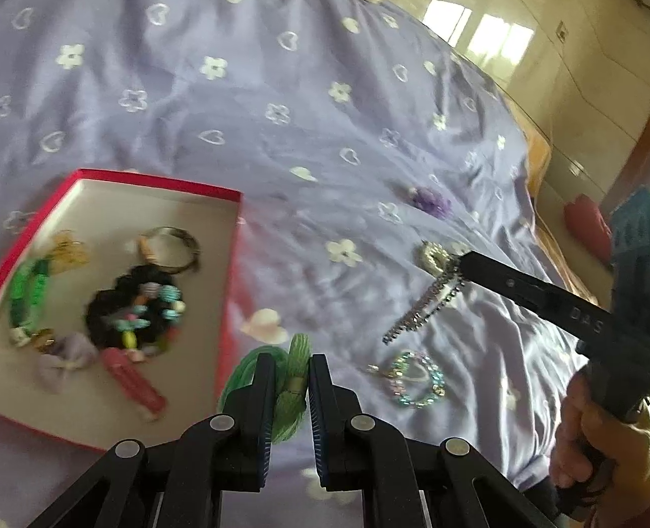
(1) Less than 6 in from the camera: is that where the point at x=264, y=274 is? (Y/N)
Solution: N
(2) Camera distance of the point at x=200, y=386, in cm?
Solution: around 19.7 cm
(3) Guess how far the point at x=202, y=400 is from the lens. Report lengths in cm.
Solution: around 19.0 cm
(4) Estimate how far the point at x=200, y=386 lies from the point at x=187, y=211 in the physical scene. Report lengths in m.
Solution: around 0.204 m
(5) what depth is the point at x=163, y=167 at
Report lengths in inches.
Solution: around 13.9 in
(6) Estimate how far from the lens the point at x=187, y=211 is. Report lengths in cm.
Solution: around 32.2 cm
